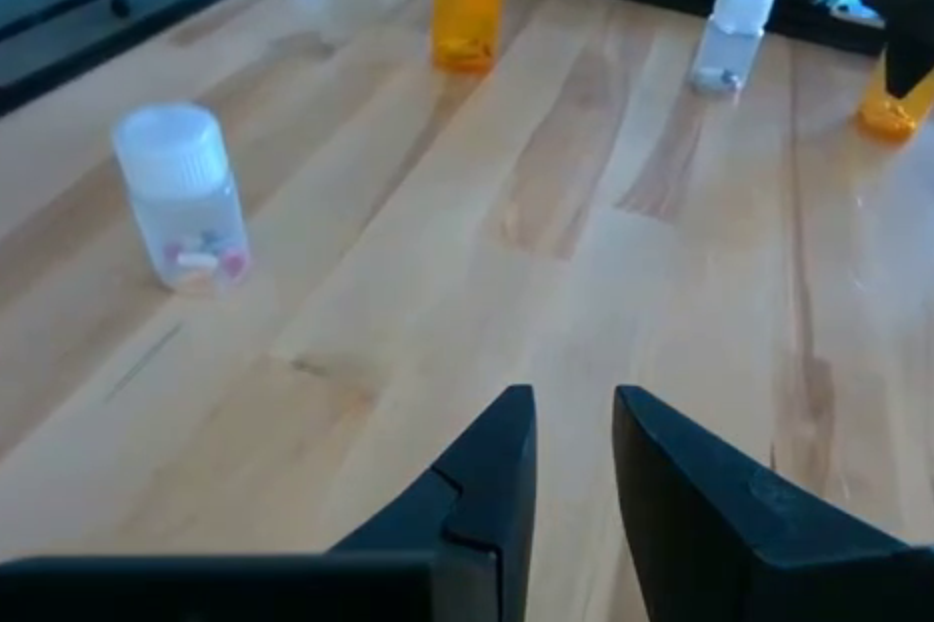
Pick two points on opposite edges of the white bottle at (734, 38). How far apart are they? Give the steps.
Physical span ≈ 3.2 cm
Edges: (707, 29), (758, 46)
Span in the image = √((758 - 707)² + (46 - 29)²) = 54 px
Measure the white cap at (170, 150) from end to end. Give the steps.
Physical span ≈ 3.3 cm
Edges: (161, 105), (180, 199)
Span in the image = √((180 - 161)² + (199 - 105)²) = 96 px
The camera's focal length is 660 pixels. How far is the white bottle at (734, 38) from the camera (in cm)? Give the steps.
Depth = focal length · physical span / span in the image = 660 · 3.2 / 54 = 39.1 cm
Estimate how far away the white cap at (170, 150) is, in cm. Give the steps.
Depth = focal length · physical span / span in the image = 660 · 3.3 / 96 = 22.7 cm
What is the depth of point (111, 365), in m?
0.21
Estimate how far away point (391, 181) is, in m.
0.30
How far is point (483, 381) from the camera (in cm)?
22.5
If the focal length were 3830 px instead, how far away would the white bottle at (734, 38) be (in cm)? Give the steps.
Depth = focal length · physical span / span in the image = 3830 · 3.2 / 54 = 227.0 cm
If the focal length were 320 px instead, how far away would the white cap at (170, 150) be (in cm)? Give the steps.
Depth = focal length · physical span / span in the image = 320 · 3.3 / 96 = 11.0 cm
